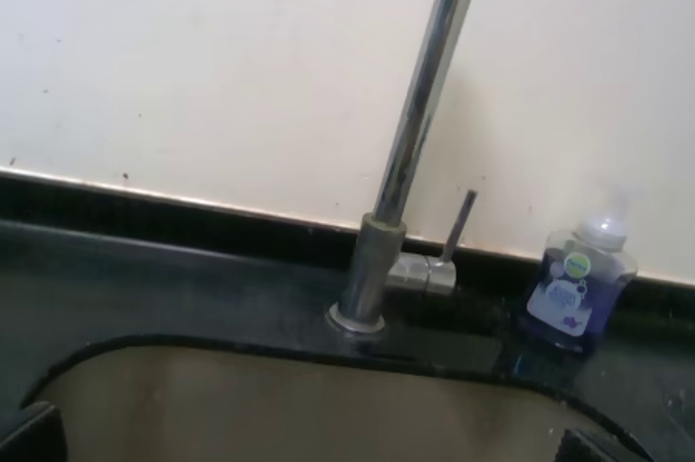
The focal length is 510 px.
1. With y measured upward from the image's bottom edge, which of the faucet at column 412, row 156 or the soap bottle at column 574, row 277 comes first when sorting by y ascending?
the soap bottle
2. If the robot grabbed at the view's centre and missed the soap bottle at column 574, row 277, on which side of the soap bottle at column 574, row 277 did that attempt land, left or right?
left
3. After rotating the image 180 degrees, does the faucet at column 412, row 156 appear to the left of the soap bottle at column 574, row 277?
no
